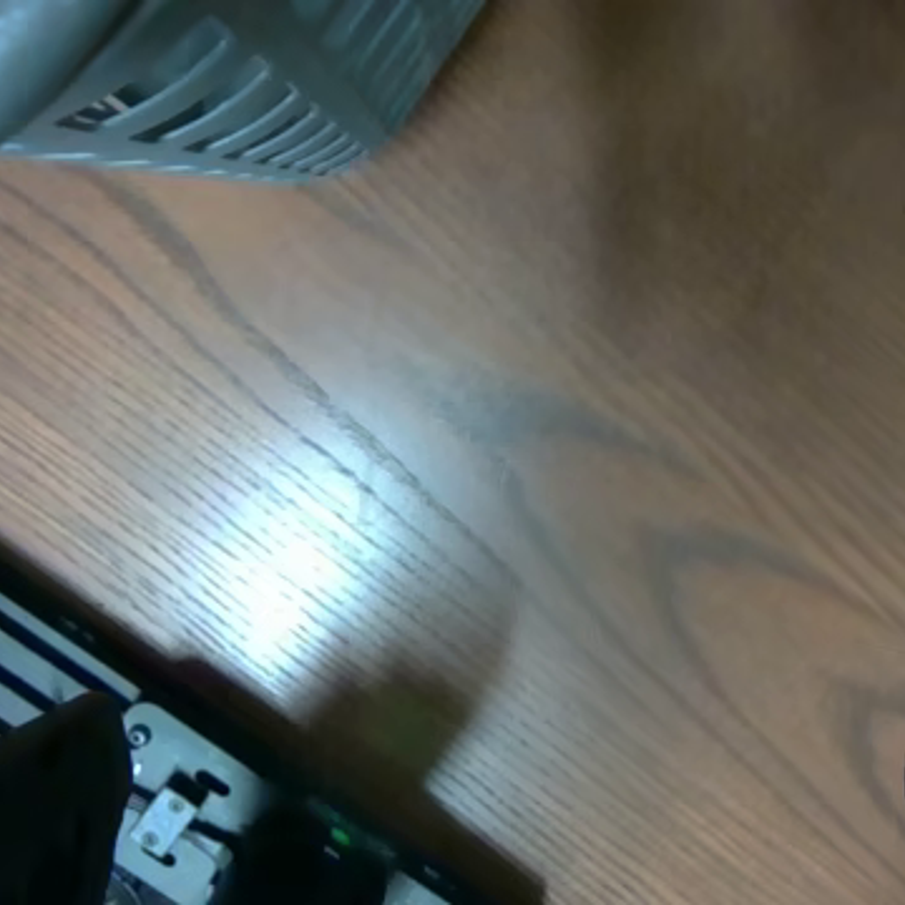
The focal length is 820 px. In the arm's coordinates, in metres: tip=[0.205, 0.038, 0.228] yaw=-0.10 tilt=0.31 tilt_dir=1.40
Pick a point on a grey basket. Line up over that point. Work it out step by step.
Grey basket: at (245, 89)
Spot straight below the gripper: (502, 451)
Offset right in the picture ≈ -0.046 m
Offset up in the picture ≈ 0.090 m
Picture right, in the arm's axes = (cos(yaw), sin(yaw)) = (cos(-0.10), sin(-0.10)) = (0.995, -0.100)
Picture up, in the arm's axes = (-sin(yaw), cos(yaw)) = (0.100, 0.995)
Move = offset right * picture right + offset up * picture up = -0.046 * (0.995, -0.100) + 0.090 * (0.100, 0.995) = (-0.037, 0.094) m
Target = tip + move = (0.205, 0.038) + (-0.037, 0.094) = (0.168, 0.132) m
Distance to move = sqrt((-0.037)^2 + 0.094^2) = 0.101 m
Lined up before the move (within 0.02 m)? 0.101 >= 0.02, so no
